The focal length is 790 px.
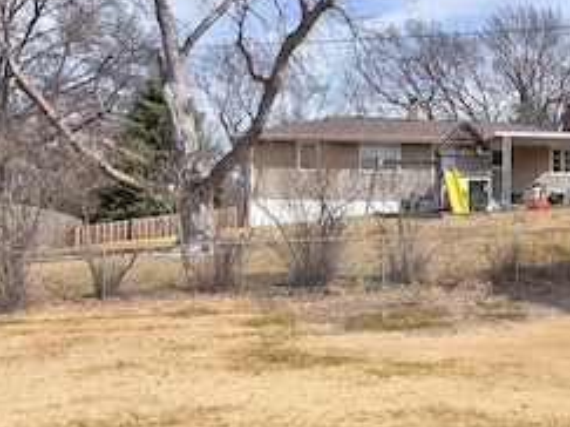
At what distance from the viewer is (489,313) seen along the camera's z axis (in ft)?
43.0

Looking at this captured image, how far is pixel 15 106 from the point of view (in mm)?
38094

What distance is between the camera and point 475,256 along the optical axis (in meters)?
17.3

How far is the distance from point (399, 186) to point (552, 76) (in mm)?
20022

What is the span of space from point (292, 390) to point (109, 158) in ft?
66.4

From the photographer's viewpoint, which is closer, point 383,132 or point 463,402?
point 463,402

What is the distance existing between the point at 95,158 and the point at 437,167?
669 inches

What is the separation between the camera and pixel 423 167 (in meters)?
34.6

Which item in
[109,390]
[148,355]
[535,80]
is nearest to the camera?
[109,390]

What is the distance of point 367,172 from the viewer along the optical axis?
33248 millimetres

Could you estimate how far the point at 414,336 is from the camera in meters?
11.5

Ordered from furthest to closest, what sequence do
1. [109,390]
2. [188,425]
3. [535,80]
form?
[535,80], [109,390], [188,425]

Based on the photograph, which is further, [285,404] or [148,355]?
[148,355]

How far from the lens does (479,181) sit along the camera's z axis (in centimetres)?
3351

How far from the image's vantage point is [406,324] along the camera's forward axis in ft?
41.2

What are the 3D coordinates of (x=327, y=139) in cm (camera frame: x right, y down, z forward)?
(191, -314, 3388)

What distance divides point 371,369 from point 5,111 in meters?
29.8

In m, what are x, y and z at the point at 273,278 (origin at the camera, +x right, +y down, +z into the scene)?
(-0.19, 1.40, 17.31)

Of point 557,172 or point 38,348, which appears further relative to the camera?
point 557,172

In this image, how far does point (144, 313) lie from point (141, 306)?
709 mm

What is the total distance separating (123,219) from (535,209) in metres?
18.8

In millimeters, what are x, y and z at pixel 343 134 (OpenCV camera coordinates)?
(2625, -3373, 34129)

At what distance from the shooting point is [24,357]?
11356mm
